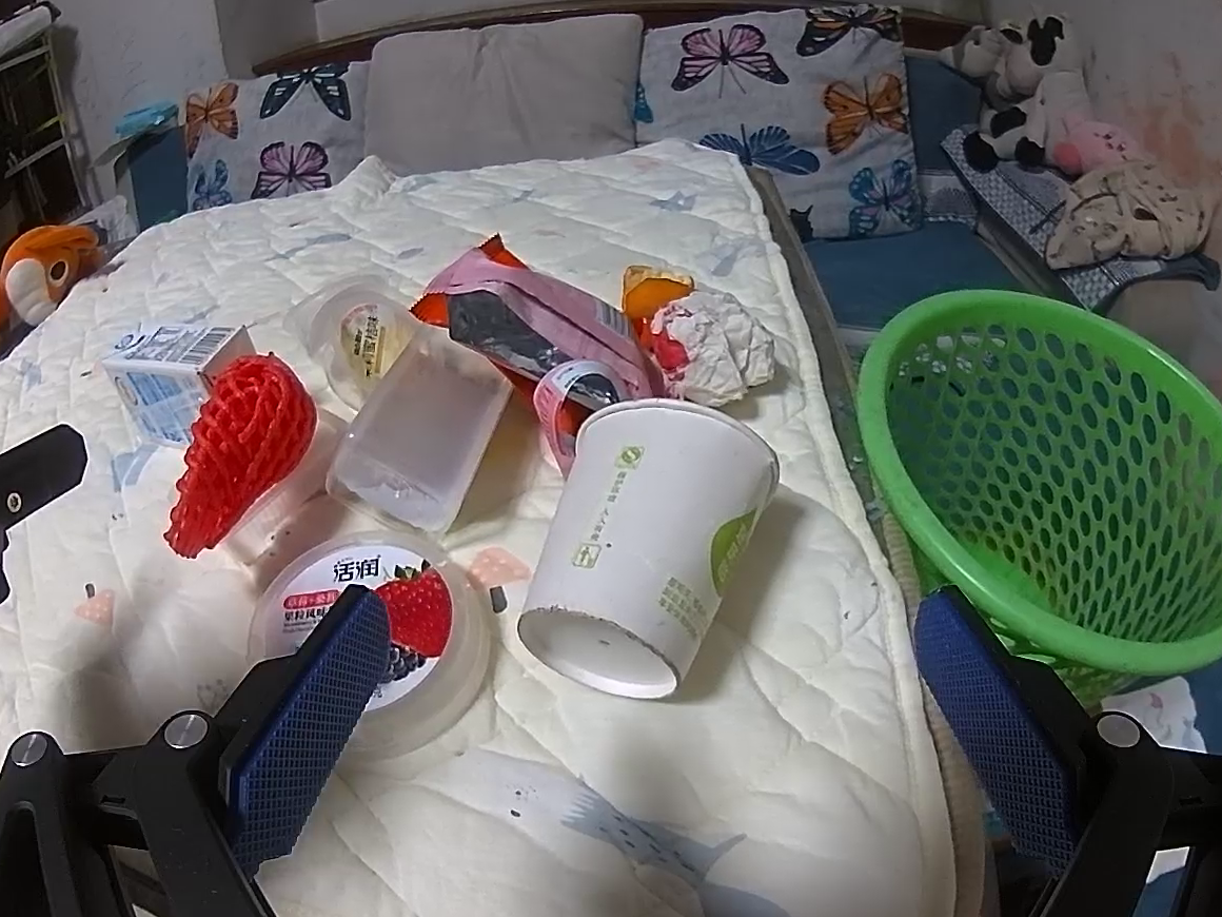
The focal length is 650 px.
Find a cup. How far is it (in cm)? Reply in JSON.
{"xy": [658, 540], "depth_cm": 18.3}
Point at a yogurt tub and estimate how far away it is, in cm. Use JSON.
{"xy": [420, 616], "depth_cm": 20.5}
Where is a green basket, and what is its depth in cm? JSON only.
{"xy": [1069, 466], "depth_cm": 41.0}
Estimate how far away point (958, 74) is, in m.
1.169
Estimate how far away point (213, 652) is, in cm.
20.4
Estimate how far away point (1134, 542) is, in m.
0.359
